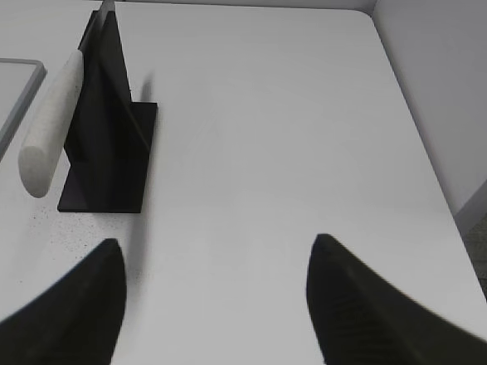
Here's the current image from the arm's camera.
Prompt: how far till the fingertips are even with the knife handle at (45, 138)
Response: Roughly 142 mm.

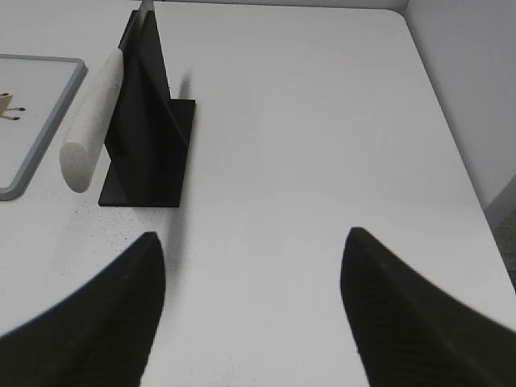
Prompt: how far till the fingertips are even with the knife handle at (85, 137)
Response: Roughly 139 mm.

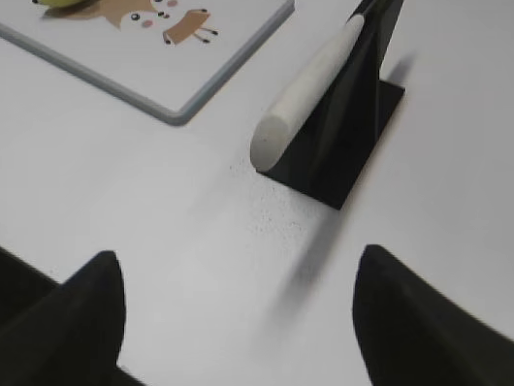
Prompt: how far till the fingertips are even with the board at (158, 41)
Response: Roughly 404 mm.

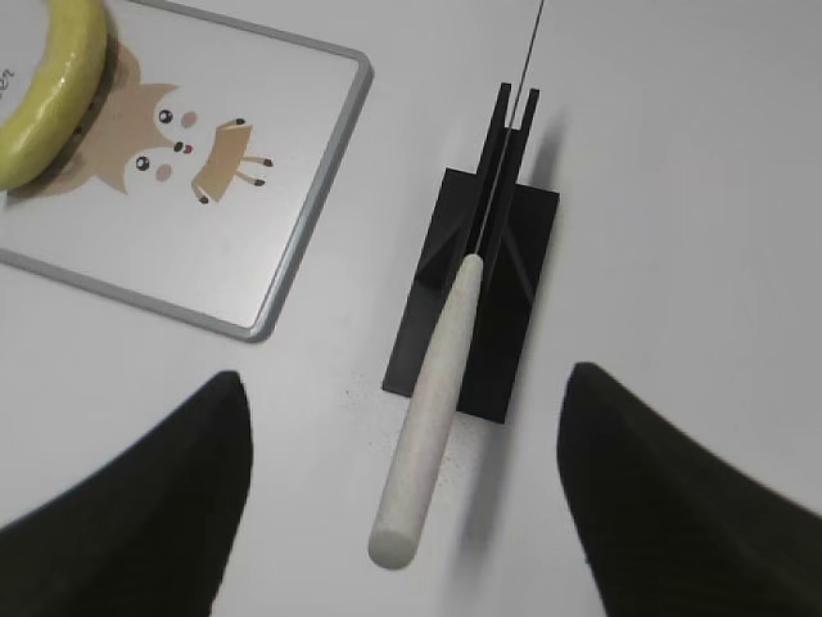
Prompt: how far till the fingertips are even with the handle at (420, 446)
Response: Roughly 94 mm.

